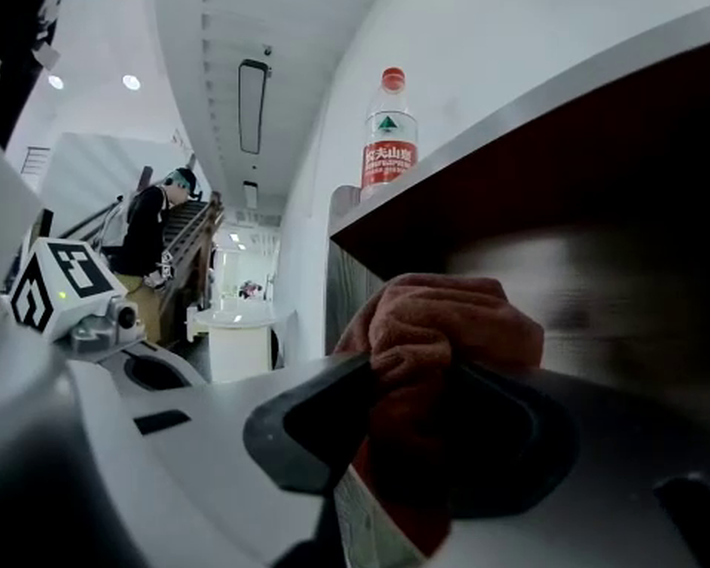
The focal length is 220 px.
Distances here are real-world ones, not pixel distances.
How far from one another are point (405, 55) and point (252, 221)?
181.82 inches

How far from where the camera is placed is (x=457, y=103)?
222mm

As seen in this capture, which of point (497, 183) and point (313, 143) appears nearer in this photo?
point (497, 183)

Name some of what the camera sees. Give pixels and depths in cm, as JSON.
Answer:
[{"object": "red cloth", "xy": [440, 325], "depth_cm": 9.3}]

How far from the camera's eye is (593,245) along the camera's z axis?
3.93 inches

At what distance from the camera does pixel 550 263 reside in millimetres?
134

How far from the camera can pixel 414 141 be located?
0.205m

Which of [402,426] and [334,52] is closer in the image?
[402,426]

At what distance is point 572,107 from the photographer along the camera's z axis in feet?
0.102

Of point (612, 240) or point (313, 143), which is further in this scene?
point (313, 143)

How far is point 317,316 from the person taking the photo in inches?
36.76

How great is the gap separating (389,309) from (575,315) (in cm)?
14.4

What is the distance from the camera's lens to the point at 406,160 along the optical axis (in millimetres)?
201

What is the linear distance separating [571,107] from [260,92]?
215.2 cm

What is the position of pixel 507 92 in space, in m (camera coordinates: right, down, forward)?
(0.156, -0.204, 0.148)

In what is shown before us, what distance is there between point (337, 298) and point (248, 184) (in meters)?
3.986

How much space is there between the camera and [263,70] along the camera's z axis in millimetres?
1167

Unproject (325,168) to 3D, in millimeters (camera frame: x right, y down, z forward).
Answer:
(-165, -563, 1029)
